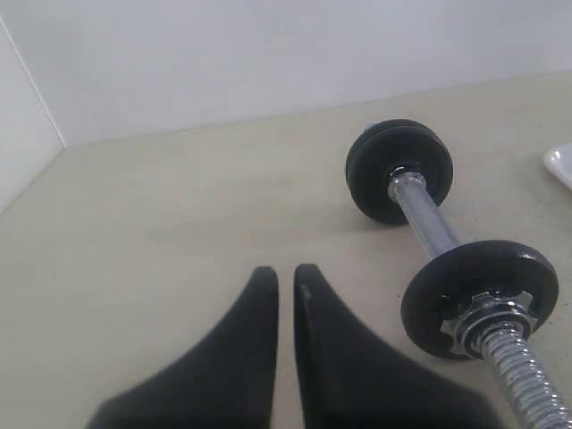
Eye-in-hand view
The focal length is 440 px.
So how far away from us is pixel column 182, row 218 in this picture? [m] Roughly 0.482m.
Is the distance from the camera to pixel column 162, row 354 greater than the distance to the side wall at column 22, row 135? No.
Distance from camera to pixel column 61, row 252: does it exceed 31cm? Yes.
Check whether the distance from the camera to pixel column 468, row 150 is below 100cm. Yes.
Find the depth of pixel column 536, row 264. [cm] About 24.3cm from the camera.
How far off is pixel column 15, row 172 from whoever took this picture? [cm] Maybe 60.2cm.
